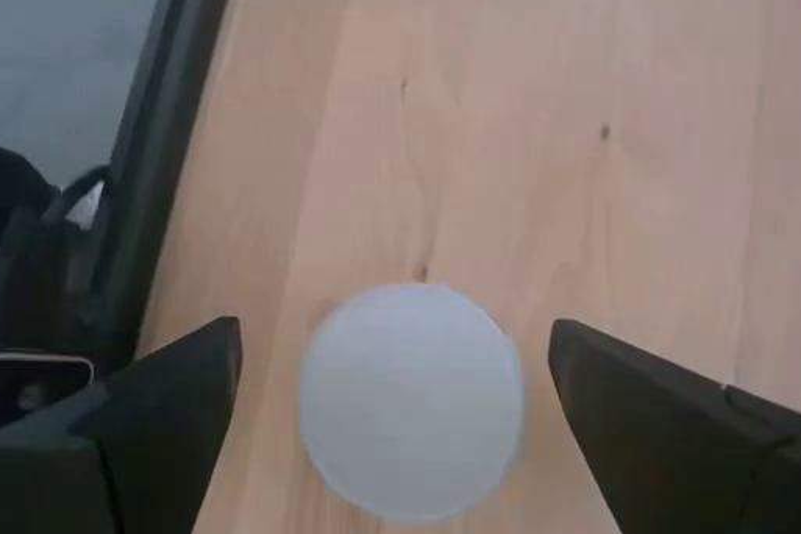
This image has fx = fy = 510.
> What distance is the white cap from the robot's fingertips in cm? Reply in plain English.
The white cap is 1.3cm away.
